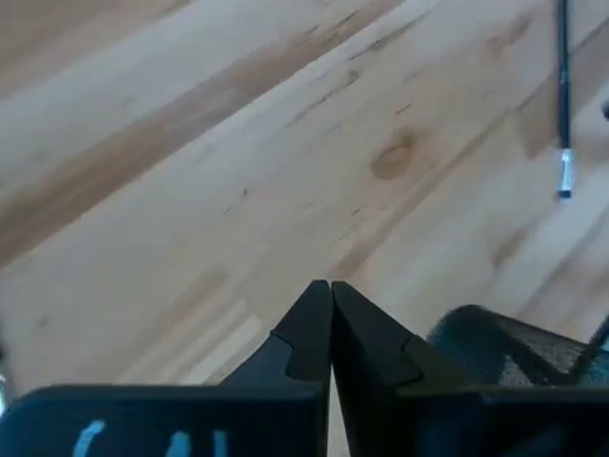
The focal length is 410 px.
[request] What's the length of the vector from the spot at <416, 37> to the spot at <470, 139>? In centimeters, please. Roughly is fine. Format: JSON
[reply] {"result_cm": 7}
[request] What distance separates the spot at <416, 37> from the camera? In centimeters, please. Roughly is fine. Format: JSON
[reply] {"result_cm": 22}
[request] Please verify whether the lens is less than 30 cm from the spot at <6, 210>. Format: JSON
[reply] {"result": true}
[request] Which is closer to where the photo was taken from, the spot at <27, 53> or the spot at <470, 139>? Format: JSON
[reply] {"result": "spot at <27, 53>"}
[request] Camera-to-spot at <552, 310> range? In centimeters, please. Roughly is fine. Format: JSON
[reply] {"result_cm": 32}
[request] Can you tell how far the spot at <119, 239> is from the camera? In centimeters, please. Roughly is fine. Format: JSON
[reply] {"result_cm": 16}
[request] depth from camera for the spot at <439, 235>
In centimeters, please. Roughly is fine. Format: JSON
[reply] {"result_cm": 24}
[request] Report the point-to-point distance between the spot at <552, 310> and the spot at <27, 53>. In centimeters, please. Roughly is fine. Format: JSON
[reply] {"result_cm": 36}
